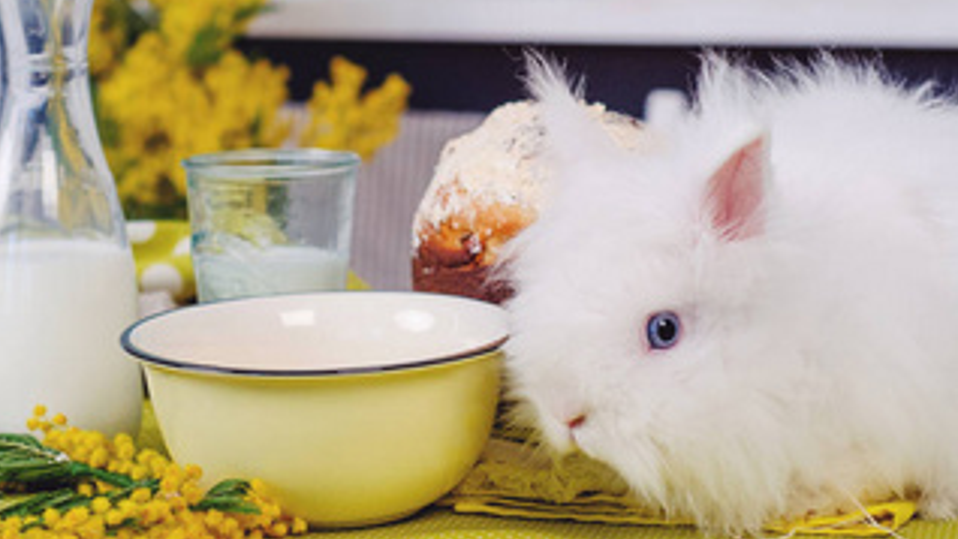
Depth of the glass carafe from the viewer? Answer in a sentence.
The camera is 989mm from the glass carafe.
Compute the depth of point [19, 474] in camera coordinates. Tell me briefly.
Around 903mm.
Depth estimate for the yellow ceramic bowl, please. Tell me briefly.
Estimated at 872mm.
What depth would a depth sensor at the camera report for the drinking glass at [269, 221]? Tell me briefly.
Depth: 1023mm.
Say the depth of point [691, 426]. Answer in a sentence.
That's 858mm.
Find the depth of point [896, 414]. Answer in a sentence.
I'd estimate 876mm.
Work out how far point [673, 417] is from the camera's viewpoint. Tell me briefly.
Somewhere near 858mm.
